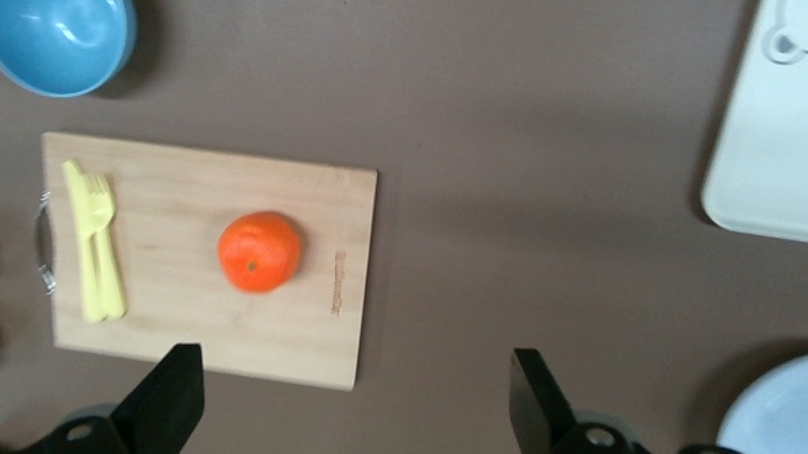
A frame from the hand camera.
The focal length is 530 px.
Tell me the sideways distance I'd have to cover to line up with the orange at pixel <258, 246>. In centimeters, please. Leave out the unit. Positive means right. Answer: -10.8
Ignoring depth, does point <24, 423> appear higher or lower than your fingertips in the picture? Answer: lower
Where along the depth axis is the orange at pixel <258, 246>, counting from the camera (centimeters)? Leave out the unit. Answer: 46.7
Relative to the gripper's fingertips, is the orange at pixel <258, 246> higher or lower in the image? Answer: higher
